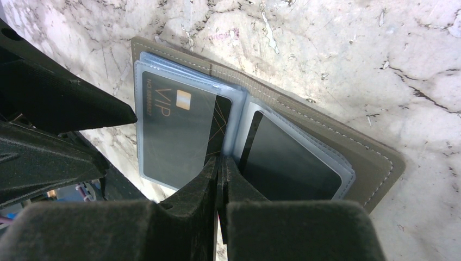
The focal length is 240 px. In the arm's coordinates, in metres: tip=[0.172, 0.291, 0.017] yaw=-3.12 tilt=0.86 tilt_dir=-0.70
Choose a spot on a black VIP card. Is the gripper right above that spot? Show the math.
Black VIP card: pixel (186, 112)
Where the gripper would land: (229, 156)
Error right in the picture: about -0.016 m
Error up in the picture: about 0.031 m
Picture right, in the arm's axes = (cos(yaw), sin(yaw)) = (cos(-3.12), sin(-3.12)) = (-1.000, -0.022)
Picture up, in the arm's axes = (-sin(yaw), cos(yaw)) = (0.022, -1.000)
Move = error right * picture right + error up * picture up = -0.016 * (-1.000, -0.022) + 0.031 * (0.022, -1.000) = (0.017, -0.031) m
Goal = tip + move = (0.172, 0.291) + (0.017, -0.031) = (0.189, 0.260) m
Length of the move = sqrt(0.017^2 + (-0.031)^2) = 0.035 m
Lined up (within 0.02 m)? 0.035 >= 0.02, so no
